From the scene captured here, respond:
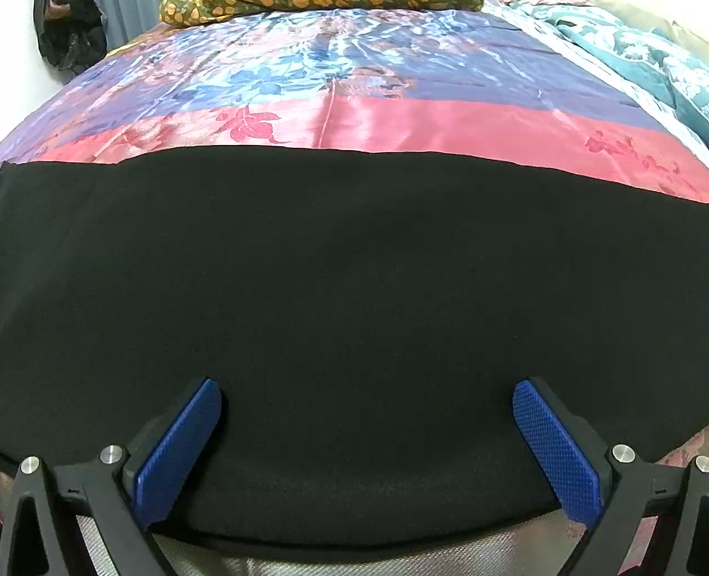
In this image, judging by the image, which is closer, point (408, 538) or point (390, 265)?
point (408, 538)

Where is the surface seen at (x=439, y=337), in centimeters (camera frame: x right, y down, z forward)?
(2.8, 1.6, 10.9)

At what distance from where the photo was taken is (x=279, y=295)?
0.120 metres

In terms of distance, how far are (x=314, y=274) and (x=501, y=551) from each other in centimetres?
11.6

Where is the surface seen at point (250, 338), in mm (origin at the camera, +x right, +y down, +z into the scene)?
(-35, 17, 111)

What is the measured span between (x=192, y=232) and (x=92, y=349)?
0.220 ft

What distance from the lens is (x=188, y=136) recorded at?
0.228 metres

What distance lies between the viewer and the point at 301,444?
3.63 inches

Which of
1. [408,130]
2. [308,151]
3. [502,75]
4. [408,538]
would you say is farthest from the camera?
[502,75]

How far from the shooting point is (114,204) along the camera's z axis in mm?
149

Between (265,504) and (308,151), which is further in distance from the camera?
(308,151)

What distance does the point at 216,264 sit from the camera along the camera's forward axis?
0.127 m

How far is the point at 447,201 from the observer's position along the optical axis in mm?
143

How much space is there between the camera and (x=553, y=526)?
7.7cm

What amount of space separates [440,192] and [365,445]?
109 mm

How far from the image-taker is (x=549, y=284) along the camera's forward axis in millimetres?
120

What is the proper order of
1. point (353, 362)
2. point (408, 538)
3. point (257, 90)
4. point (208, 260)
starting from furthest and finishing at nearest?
point (257, 90) > point (208, 260) > point (353, 362) > point (408, 538)

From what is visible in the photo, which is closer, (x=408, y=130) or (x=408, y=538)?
(x=408, y=538)

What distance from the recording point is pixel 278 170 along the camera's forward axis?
0.154 m

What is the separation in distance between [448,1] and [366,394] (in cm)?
96.2

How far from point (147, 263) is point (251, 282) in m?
0.053

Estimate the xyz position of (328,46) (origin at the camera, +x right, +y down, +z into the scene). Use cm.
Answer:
(-4.0, -34.9, 40.5)

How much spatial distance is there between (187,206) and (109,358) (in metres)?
0.078
